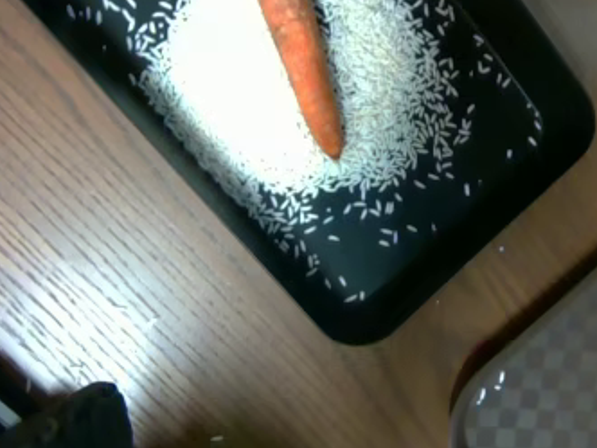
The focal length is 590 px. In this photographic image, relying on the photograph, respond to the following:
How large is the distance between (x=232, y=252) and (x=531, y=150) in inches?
7.09

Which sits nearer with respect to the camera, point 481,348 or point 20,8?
point 20,8

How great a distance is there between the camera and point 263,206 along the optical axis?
318 millimetres

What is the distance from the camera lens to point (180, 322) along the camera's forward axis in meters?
0.323

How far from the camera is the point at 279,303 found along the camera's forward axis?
32.6 cm

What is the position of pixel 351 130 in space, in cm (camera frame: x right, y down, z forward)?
(3.0, -5.1, 31.8)

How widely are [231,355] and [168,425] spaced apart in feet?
0.160

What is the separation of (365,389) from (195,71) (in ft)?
0.644

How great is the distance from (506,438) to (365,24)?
25.6 centimetres

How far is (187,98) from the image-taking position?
309 mm

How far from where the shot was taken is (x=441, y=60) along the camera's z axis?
0.319 metres

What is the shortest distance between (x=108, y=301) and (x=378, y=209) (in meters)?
0.148

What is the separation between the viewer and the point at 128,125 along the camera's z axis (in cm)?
31.2

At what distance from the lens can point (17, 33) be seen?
30.4 centimetres

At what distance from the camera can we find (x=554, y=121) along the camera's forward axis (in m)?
0.319

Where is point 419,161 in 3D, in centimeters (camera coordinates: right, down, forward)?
(6.9, -3.5, 32.2)

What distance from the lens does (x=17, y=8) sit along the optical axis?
30.3 centimetres

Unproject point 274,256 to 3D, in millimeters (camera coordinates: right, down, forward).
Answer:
(-11, 17, 321)

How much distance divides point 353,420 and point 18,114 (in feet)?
0.774

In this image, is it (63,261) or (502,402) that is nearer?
(63,261)
